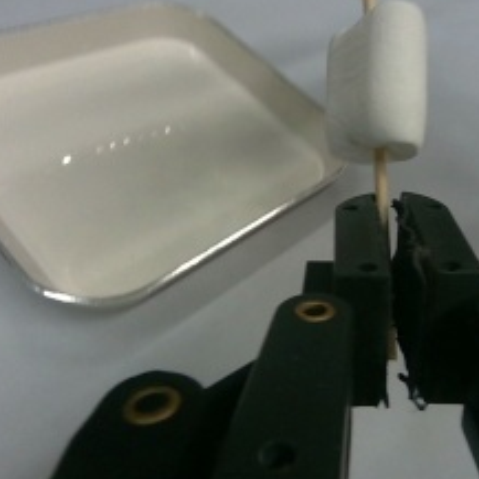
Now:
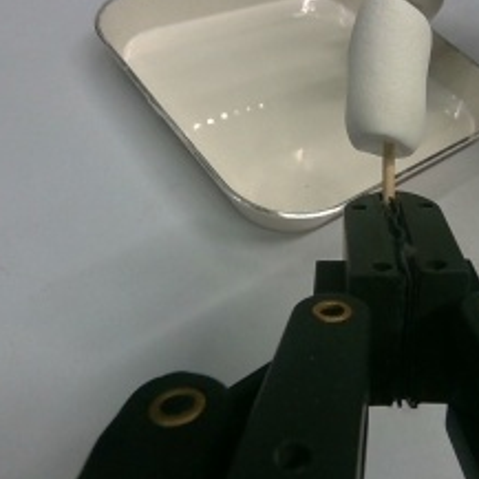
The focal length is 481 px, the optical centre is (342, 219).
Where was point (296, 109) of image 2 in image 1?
[130, 168]
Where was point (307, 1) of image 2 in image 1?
[155, 43]
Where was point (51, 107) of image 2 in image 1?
out of view
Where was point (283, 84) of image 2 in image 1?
[118, 141]
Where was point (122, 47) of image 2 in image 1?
out of view
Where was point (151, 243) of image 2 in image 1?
out of view
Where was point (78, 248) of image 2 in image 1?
out of view
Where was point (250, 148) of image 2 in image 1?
[72, 218]
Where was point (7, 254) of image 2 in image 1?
out of view
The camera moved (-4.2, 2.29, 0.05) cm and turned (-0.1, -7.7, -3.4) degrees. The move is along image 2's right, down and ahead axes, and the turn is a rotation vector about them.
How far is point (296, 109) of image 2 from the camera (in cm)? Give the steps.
In image 1: (130, 168)
Lens distortion: small
With the camera's turn undone = (130, 168) rotated by (0.1, 7.7, 3.4) degrees = (206, 160)
Parallax in x = 206 - 296 = -90 px
Pixels from centre = 206 - 342 = -136 px
Depth = (focal length · move right - pixels from centre · move ahead) / parallax = (481 · (-4.2) - (-136) · 0.05) / (-90) = (-2020.2 - (-6.8)) / (-90) = -2013.4 / (-90) = 22.4 cm
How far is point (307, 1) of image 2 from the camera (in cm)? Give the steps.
In image 1: (155, 43)
Lens distortion: small
With the camera's turn undone = (155, 43) rotated by (0.1, 7.7, 3.4) degrees = (236, 41)
Parallax in x = 236 - 307 = -71 px
Pixels from centre = 236 - 342 = -106 px
Depth = (focal length · move right - pixels from centre · move ahead) / parallax = (481 · (-4.2) - (-106) · 0.05) / (-71) = (-2020.2 - (-5.3)) / (-71) = -2014.9 / (-71) = 28.4 cm
